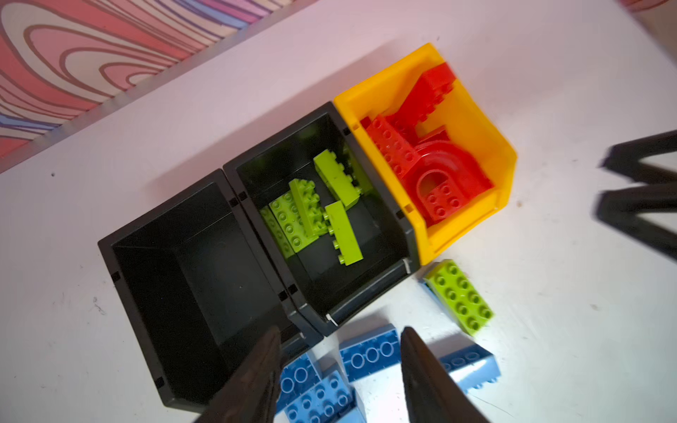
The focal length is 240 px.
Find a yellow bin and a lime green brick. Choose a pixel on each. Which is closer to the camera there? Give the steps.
Yellow bin: pixel (374, 97), depth ≈ 24.9 cm
Lime green brick: pixel (283, 207), depth ≈ 27.9 cm
Comparison: 24.9 < 27.9
Closer to the camera: yellow bin
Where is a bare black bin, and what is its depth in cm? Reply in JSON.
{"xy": [203, 293], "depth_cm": 27.2}
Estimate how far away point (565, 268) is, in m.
0.286
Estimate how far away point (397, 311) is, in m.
0.273
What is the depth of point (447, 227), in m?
0.244
